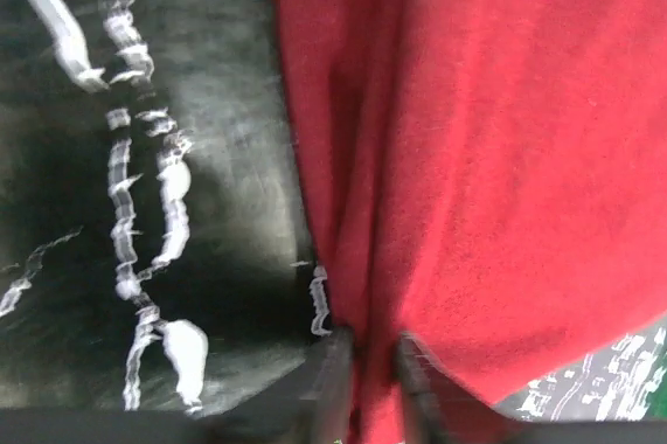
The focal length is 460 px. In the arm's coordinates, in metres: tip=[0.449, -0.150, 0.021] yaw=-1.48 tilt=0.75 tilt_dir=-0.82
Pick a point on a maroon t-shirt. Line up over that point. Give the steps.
Maroon t-shirt: pixel (526, 174)
Spot straight below the gripper: (369, 342)
Offset right in the picture: about 0.059 m
Offset up in the picture: about 0.050 m
Picture right, in the arm's axes = (cos(yaw), sin(yaw)) = (cos(-1.48), sin(-1.48)) = (0.091, -0.996)
Picture up, in the arm's axes = (-sin(yaw), cos(yaw)) = (0.996, 0.091)
Move = offset right * picture right + offset up * picture up = 0.059 * (0.091, -0.996) + 0.050 * (0.996, 0.091) = (0.055, -0.054) m
Goal = tip + move = (0.449, -0.150) + (0.055, -0.054) = (0.504, -0.204) m
Length of the move = sqrt(0.055^2 + (-0.054)^2) = 0.077 m
Lined up to begin with (within 0.02 m)? 0.077 >= 0.02, so no
